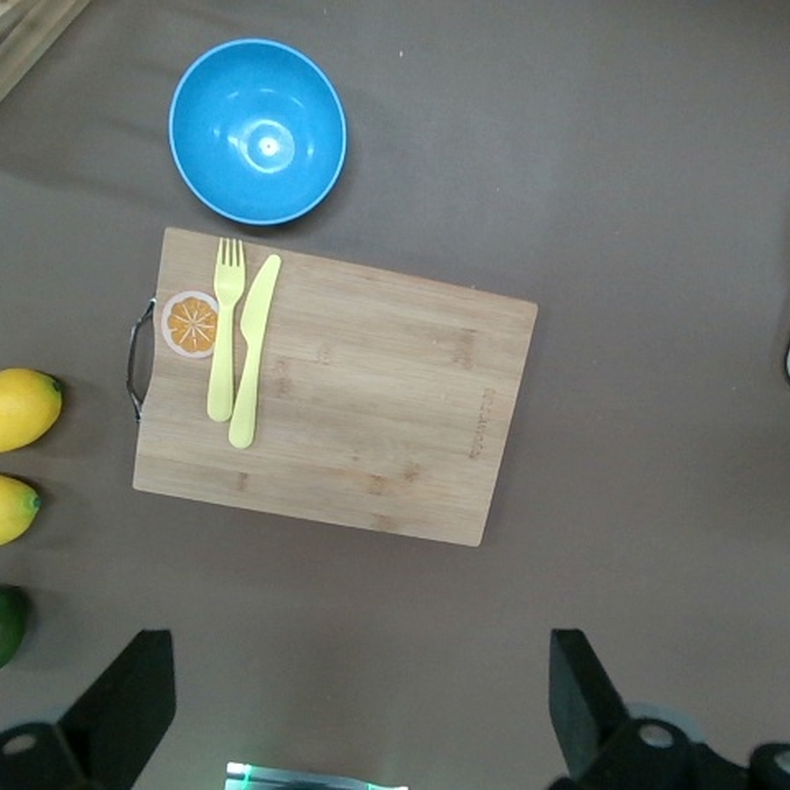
<question>If the camera rolled a half turn around its lens axis, which side of the image would the orange near (x=191, y=311) be on, left or right?</question>
<answer>right</answer>
<question>Counting pixel columns from the left edge, does the orange near (x=191, y=311) come before the middle column?</question>
<answer>yes</answer>
